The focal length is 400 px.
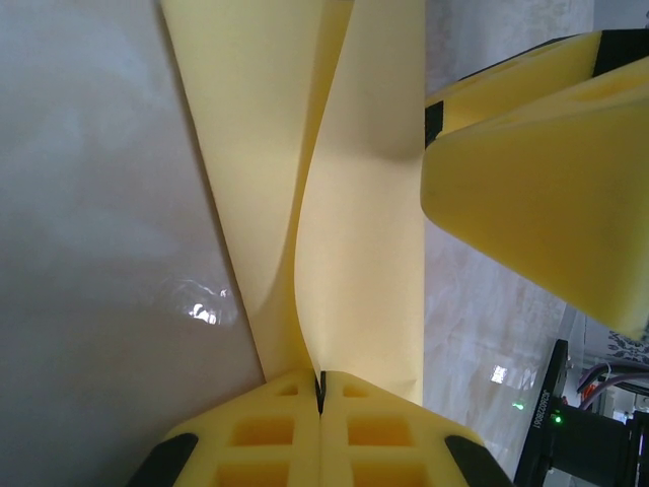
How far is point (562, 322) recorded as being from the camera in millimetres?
452

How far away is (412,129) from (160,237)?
78mm

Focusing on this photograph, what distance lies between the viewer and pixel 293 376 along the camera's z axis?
8.7cm

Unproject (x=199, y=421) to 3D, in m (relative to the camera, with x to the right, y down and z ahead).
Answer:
(-0.020, 0.030, 0.068)

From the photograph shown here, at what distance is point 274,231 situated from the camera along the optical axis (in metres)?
0.08

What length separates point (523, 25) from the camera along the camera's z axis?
8.08 inches

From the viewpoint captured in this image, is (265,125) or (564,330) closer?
(265,125)

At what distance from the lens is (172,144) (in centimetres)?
6.5

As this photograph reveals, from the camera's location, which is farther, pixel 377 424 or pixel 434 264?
pixel 434 264

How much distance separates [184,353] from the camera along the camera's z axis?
0.07 meters

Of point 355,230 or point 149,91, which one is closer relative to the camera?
point 149,91

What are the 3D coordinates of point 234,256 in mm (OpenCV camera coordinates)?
(-16, 2, 77)

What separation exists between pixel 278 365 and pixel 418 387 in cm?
8.0

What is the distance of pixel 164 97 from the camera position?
6.3cm

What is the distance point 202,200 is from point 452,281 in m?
0.13

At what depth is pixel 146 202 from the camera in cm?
6.3

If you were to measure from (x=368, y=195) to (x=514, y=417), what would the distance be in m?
0.29

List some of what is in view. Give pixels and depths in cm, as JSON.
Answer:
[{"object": "paper", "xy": [355, 254], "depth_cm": 10.5}]
